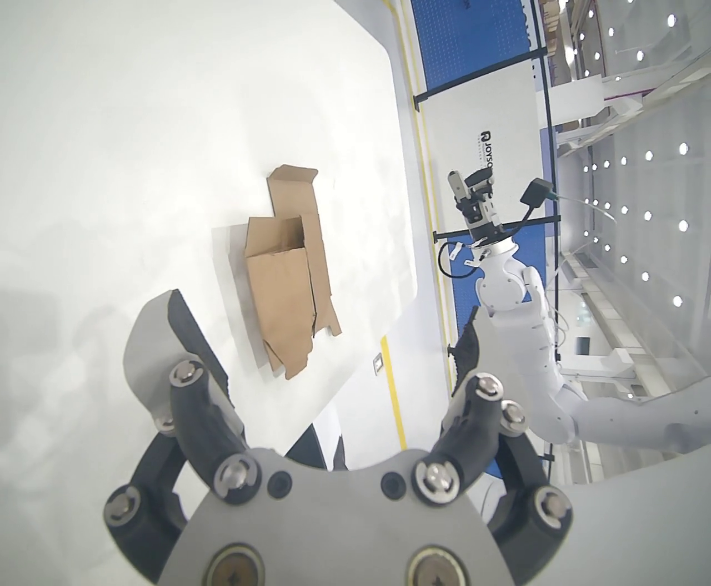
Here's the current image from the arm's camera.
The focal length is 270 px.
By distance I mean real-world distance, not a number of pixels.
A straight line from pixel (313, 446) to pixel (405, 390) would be 1.7m long.
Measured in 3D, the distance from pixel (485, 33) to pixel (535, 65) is 0.5m.
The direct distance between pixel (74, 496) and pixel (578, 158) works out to 7.2m.
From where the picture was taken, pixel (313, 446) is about 0.7m away.
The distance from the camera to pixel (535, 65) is 2.0m.
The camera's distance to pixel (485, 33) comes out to 2.1m.
